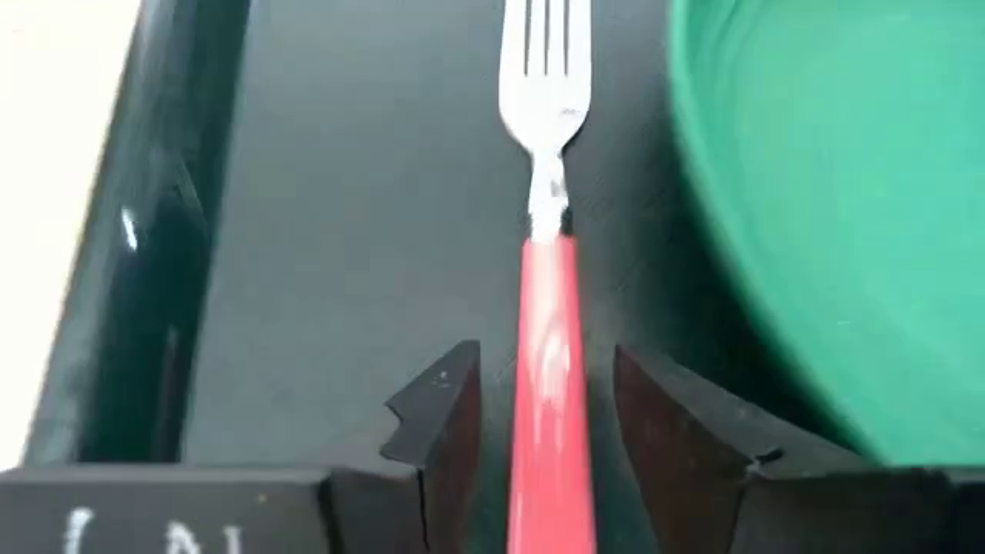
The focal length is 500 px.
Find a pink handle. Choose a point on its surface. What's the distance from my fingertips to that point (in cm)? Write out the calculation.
Where the fingertips would meet: at (542, 369), depth ≈ 11.0 cm
Pink handle: at (551, 516), depth ≈ 10.3 cm
Forward = object depth - fingertip depth = 10.3 - 11.0 = -0.7 cm
Right of the fingertips ≈ 0.1 cm
Down from the fingertips ≈ 2.9 cm
Total distance = √(forward² + right² + down²) = √((-0.7)² + 0.1² + 2.9²) = 3.0 cm
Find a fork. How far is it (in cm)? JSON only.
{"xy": [545, 60], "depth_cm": 15.6}
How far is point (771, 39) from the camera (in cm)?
15.3
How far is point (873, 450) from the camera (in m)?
0.086
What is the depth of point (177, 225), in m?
0.129
